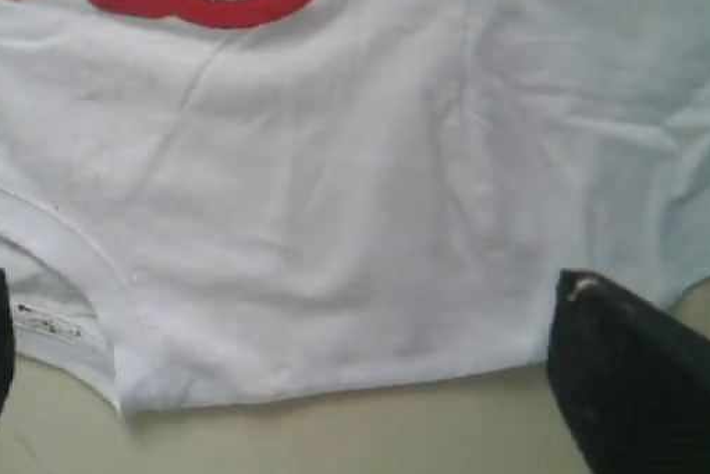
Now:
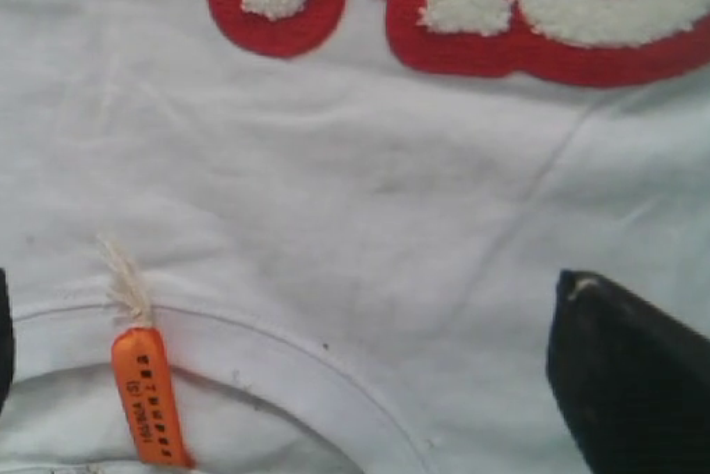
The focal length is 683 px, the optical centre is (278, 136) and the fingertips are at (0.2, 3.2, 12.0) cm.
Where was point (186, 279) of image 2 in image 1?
out of view
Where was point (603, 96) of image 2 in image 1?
[229, 35]
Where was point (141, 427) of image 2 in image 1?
out of view
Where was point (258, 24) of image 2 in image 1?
out of view
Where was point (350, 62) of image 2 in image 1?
[58, 3]
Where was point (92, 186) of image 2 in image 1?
out of view
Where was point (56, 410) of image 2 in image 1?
out of view
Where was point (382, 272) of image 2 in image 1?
[88, 156]
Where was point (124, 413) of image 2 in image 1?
out of view
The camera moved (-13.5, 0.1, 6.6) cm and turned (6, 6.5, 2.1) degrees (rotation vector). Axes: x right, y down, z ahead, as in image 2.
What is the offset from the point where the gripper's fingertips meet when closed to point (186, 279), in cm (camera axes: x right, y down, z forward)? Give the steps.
In image 1: out of view, so can't triangulate
Depth by eye ≈ 20.1 cm
Right of the camera = (x - centre x) × depth / focal length = (186 - 278) × 20.1 / 683 = -2.7 cm
Down from the camera = (y - centre y) × depth / focal length = (279 - 136) × 20.1 / 683 = 4.2 cm
Offset = (right, down, depth) - fingertips = (-2.7, 4.2, 20.1) - (0.2, 3.2, 12.0) = (-2.9, 1.0, 8.1) cm
If I closed now, would that point be between the fingertips? no
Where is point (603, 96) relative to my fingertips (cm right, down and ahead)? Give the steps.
In image 1: (229, 35)
Lens distortion: small
Without the rotation = (229, 35) rotated by (-6, -6.5, -2.1) degrees = (149, 110)
Disparity in x = 149 - 603 = -454 px
Pixels from centre = 149 - 278 = -129 px
Depth = (focal length × move right - pixels from centre × move ahead) / disparity = (683 × (-13.5) - (-129) × 6.6) / (-454) = (-9220.5 - (-851.4)) / (-454) = -8369.1 / (-454) = 18.4 cm
Right of the camera = (x - centre x) × depth / focal length = (603 - 278) × 18.4 / 683 = 8.8 cm
Down from the camera = (y - centre y) × depth / focal length = (96 - 136) × 18.4 / 683 = -1.1 cm
Offset = (right, down, depth) - fingertips = (8.8, -1.1, 18.4) - (0.2, 3.2, 12.0) = (8.6, -4.3, 6.4) cm
If I closed now, would that point be between the fingertips? no
